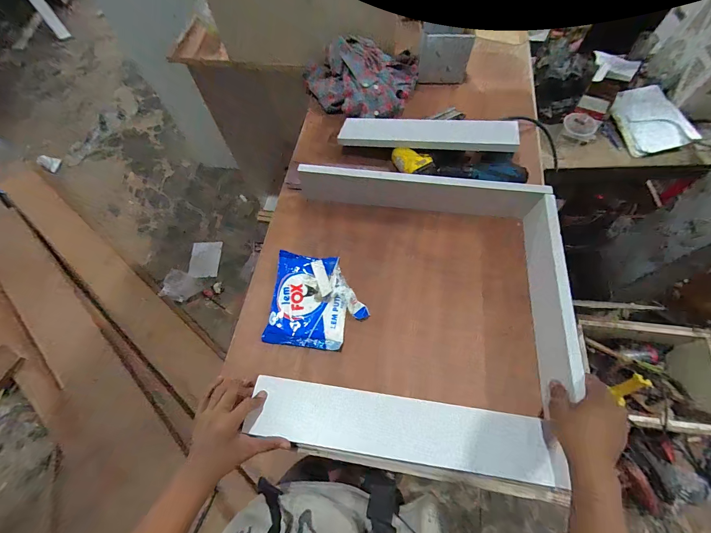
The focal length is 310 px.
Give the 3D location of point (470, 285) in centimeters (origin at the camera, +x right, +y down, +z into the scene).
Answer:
(22.8, 3.8, 62.2)

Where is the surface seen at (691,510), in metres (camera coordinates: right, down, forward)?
(1.243, 0.902, 1.162)

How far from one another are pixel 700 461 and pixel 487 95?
1.639m

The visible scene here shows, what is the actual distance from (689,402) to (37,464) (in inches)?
104.20

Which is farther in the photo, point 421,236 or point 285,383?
point 421,236

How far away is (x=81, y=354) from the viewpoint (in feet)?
4.967

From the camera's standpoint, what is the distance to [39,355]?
56.69 inches

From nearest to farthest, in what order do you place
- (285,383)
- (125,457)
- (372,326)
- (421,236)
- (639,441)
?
1. (285,383)
2. (372,326)
3. (421,236)
4. (639,441)
5. (125,457)

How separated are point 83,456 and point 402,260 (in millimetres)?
1936

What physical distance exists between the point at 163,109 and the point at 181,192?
1.925 feet

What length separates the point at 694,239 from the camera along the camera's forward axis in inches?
36.79

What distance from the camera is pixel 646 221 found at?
107.9 centimetres

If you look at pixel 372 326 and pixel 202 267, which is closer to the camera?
pixel 372 326

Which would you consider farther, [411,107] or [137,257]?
[137,257]

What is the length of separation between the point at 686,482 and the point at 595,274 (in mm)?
852

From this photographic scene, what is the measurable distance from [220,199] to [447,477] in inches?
72.38

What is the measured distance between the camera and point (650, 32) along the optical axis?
110.1cm

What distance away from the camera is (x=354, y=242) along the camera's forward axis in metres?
0.660

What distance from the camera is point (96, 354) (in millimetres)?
1545

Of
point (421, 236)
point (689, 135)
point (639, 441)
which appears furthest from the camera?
point (639, 441)

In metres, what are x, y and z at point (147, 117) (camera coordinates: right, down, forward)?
(-1.404, -1.005, 2.121)

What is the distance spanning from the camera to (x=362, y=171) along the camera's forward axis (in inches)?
25.36

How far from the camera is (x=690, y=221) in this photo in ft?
3.098
